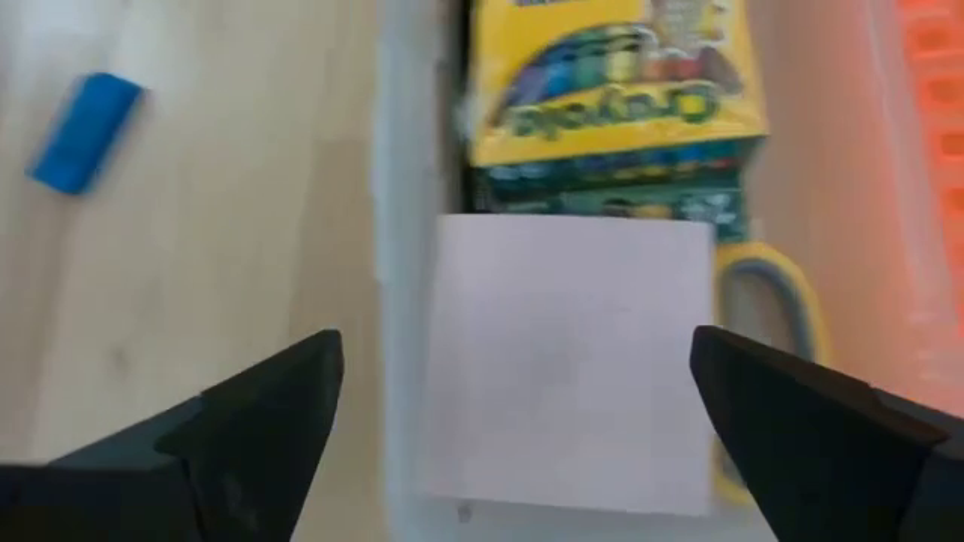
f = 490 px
Splitting the image with a vertical line between the yellow-handled scissors and the blue block near (x=68, y=164), is the yellow-handled scissors in the right or left part?
Answer: right
If you swept your eyes down from the top edge of the picture, which of the yellow-handled scissors or the blue block near (x=68, y=164) would you come to first?
Answer: the blue block
Which would be the incorrect pick if the instruction was 'take the one on the left in this view', the blue block near (x=68, y=164) or the yellow-handled scissors?
Answer: the yellow-handled scissors
